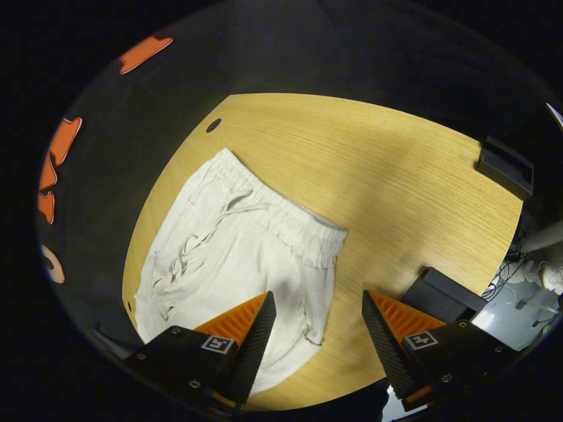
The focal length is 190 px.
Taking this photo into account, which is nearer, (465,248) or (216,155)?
(465,248)

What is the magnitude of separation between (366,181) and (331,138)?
9.0 cm

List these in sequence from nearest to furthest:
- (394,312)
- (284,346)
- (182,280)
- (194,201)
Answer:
(394,312)
(284,346)
(182,280)
(194,201)

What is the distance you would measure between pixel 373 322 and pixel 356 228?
0.104m

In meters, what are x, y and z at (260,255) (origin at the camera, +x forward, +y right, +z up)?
(0.203, -0.024, -0.056)

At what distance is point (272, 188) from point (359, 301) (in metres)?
0.181

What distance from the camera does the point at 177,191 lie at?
1.275 ft

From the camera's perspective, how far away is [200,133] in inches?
18.06

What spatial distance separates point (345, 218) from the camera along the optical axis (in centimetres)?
18.1

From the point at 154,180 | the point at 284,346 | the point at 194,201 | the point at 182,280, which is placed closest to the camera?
the point at 284,346

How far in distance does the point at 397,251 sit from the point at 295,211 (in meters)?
0.116

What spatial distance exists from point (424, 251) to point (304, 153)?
0.196 meters

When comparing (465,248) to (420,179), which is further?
(420,179)

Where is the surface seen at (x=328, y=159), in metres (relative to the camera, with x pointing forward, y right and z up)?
(0.217, 0.055, 0.073)

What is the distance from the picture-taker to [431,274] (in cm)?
10.6

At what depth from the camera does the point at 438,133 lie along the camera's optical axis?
0.153 metres

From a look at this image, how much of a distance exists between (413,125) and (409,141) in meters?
0.037

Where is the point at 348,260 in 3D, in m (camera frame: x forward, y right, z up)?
(0.164, 0.063, -0.054)

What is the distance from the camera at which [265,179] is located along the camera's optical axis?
25.5 centimetres

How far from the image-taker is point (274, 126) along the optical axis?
0.295 metres

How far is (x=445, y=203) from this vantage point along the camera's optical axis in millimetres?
131

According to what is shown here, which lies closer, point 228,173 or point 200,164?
point 228,173

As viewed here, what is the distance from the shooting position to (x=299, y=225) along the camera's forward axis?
19.6 cm
